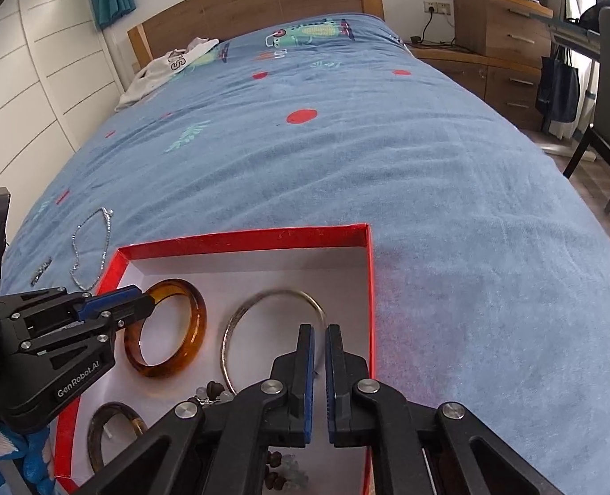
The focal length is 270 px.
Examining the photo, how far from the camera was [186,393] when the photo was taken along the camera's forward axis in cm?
13.9

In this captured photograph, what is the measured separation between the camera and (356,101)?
0.365 metres

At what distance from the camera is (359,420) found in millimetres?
64

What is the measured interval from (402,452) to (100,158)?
0.743m

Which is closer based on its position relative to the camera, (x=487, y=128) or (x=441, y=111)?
(x=487, y=128)

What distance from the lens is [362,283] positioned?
154 mm

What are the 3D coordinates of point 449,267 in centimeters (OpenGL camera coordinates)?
(8.8, -1.2, -15.1)

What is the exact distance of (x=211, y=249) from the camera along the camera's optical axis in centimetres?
17.4

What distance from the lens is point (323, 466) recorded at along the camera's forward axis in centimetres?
10.1

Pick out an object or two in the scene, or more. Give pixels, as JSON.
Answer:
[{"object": "thin silver bangle", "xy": [272, 299]}]

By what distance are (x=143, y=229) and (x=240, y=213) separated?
0.381 feet

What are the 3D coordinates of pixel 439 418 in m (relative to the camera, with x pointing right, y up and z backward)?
(0.036, -0.046, -0.057)

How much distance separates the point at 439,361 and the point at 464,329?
2.3 centimetres

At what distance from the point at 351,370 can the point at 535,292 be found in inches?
5.24

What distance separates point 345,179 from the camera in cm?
22.8

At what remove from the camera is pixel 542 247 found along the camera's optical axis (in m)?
0.142

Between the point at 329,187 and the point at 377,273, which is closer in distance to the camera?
the point at 377,273

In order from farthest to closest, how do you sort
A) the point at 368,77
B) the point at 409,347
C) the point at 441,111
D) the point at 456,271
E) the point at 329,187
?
1. the point at 368,77
2. the point at 441,111
3. the point at 329,187
4. the point at 456,271
5. the point at 409,347
